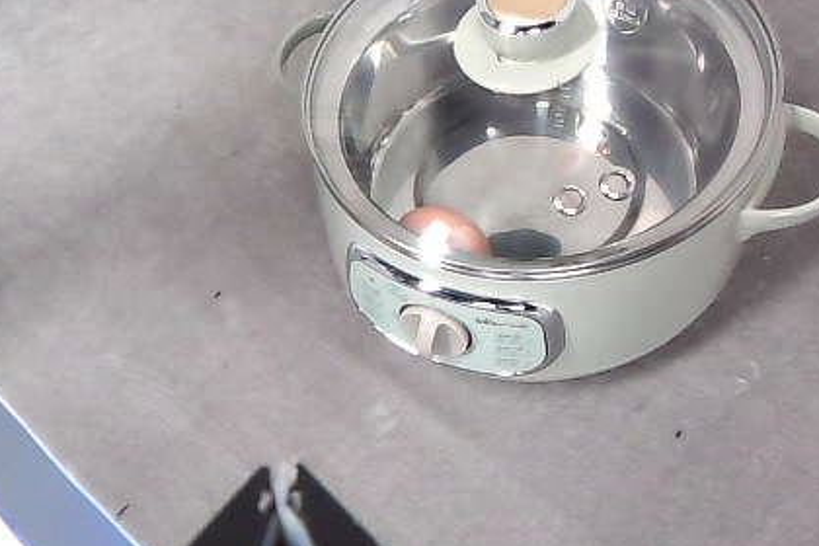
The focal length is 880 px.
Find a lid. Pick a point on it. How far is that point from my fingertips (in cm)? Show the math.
Where the fingertips would meet: pixel (281, 488), depth ≈ 13.4 cm
Lid: pixel (537, 156), depth ≈ 57.2 cm
Ahead = object depth - fingertip depth = 57.2 - 13.4 = 43.8 cm
Right of the fingertips ≈ 16.6 cm
Down from the fingertips ≈ -13.1 cm
Total distance = √(ahead² + right² + down²) = √(43.8² + 16.6² + (-13.1)²) = 48.6 cm
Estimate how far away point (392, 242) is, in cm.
43.7
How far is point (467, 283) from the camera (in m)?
0.423
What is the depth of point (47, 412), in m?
0.586
